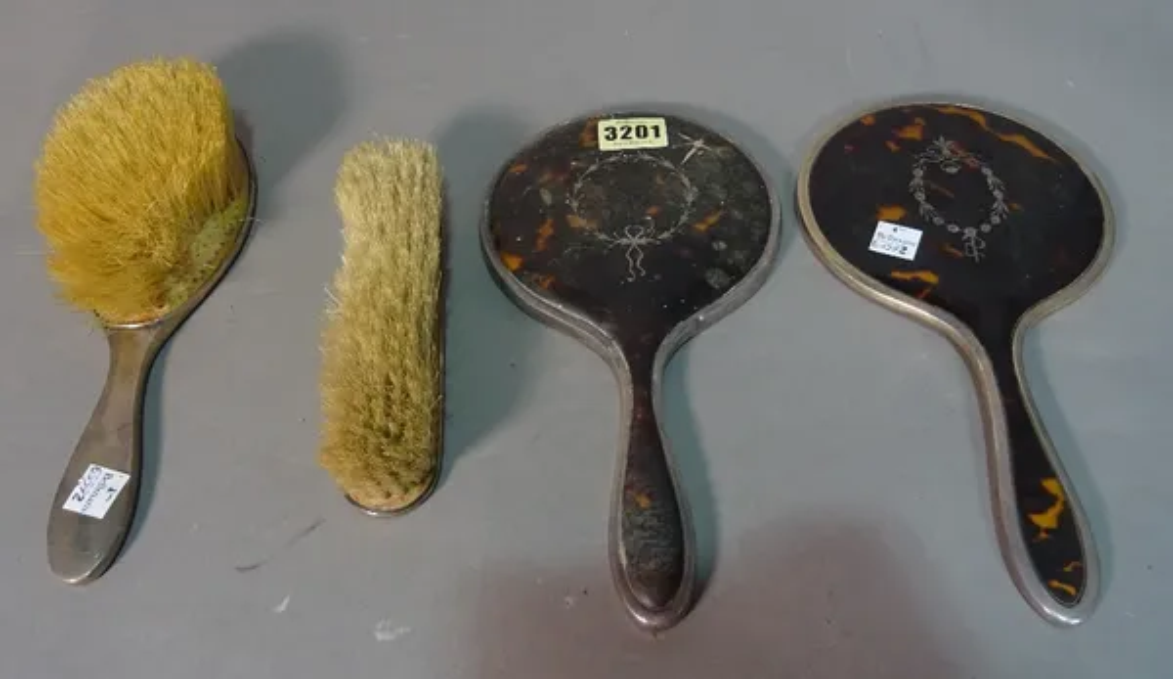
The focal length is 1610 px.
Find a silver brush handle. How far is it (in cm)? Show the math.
Location: (104, 466)
Edges: (73, 582), (143, 327)
Size in the image = √((143 - 73)² + (582 - 327)²) = 264 px
True size ≈ 12.6 cm
Depth = focal length · true size / size in the image = 1610 · 12.6 / 264 = 76.8 cm
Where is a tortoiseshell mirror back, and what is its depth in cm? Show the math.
Location: (634, 292)
Edges: (622, 112), (657, 629)
Size in the image = √((657 - 622)² + (629 - 112)²) = 518 px
True size ≈ 26.1 cm
Depth = focal length · true size / size in the image = 1610 · 26.1 / 518 = 81.1 cm
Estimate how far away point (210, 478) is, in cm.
78.1
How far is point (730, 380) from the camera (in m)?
0.795
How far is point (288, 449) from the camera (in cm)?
78.9
